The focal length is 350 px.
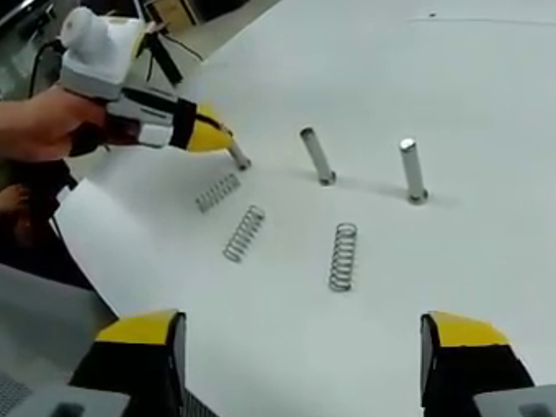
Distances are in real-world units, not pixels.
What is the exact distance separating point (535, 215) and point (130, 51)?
35.4cm

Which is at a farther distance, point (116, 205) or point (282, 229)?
point (116, 205)

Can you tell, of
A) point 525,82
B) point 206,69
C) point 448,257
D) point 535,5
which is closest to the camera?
point 448,257

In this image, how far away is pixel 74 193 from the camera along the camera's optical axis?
55.9 centimetres

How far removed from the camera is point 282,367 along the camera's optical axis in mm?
220

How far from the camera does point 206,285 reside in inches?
11.65

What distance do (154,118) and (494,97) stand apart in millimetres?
340

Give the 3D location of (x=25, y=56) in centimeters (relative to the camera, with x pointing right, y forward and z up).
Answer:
(-411.0, 404.0, 225.6)

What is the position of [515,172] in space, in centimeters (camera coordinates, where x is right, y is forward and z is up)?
(19.2, 23.1, 2.4)

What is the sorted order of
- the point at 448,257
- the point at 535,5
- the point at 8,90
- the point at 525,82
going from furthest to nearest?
the point at 8,90, the point at 535,5, the point at 525,82, the point at 448,257

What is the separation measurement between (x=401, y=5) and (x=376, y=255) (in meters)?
0.52

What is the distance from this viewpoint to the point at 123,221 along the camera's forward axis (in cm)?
41.9

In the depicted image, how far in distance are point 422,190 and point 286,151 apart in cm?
16.7

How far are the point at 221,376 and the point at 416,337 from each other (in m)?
0.14

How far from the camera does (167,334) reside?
94mm

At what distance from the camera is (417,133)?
307mm

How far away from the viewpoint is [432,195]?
25.7cm

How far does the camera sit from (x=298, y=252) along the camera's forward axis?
0.915 feet

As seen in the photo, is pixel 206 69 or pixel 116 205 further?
pixel 206 69

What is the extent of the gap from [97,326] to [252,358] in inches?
7.62

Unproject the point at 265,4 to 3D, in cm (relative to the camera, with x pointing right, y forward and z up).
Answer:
(-18.9, 394.8, 265.1)

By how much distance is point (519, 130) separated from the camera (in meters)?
0.25

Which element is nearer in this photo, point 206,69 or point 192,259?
point 192,259
